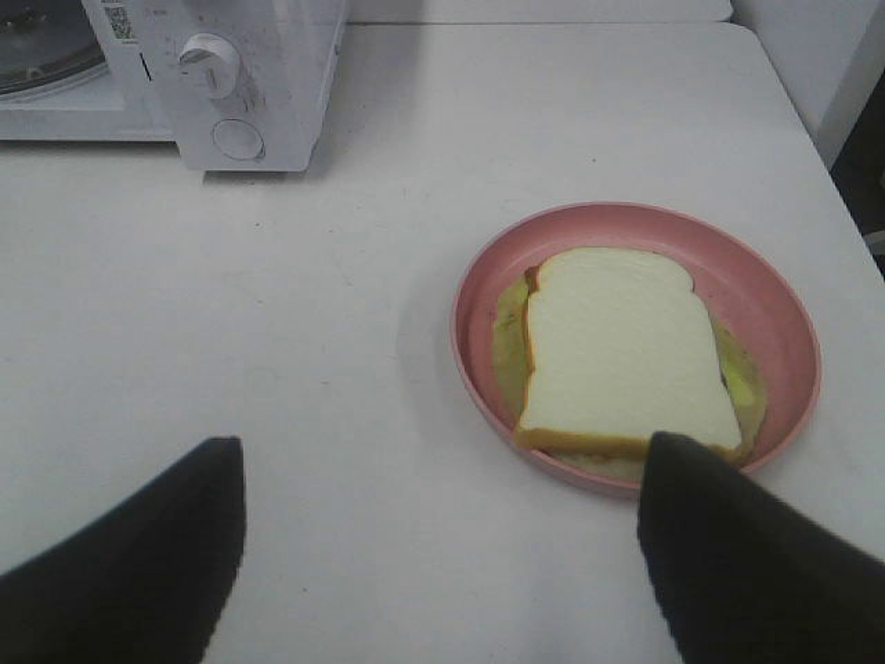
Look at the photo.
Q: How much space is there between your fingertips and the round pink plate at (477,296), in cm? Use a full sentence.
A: The gap from the gripper tips to the round pink plate at (477,296) is around 31.8 centimetres.
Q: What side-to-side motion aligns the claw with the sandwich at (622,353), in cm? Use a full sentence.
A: The left/right displacement of the sandwich at (622,353) relative to the tool tip is 10.0 centimetres right.
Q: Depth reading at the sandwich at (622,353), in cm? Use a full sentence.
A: The camera sees the sandwich at (622,353) at a depth of 36.6 centimetres.
